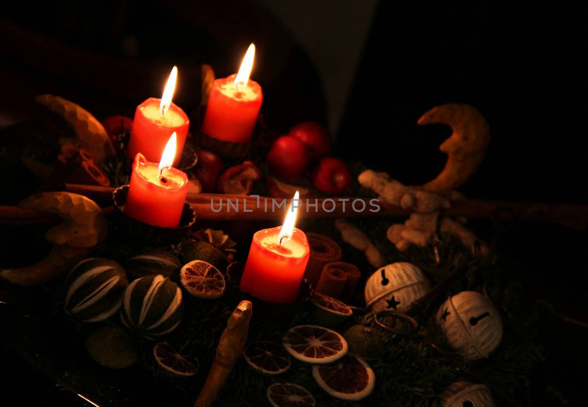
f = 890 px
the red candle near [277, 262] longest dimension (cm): 8.8
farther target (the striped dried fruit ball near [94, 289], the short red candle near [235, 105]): short red candle
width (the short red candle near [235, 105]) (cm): 4.9
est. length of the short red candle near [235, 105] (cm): 9.3
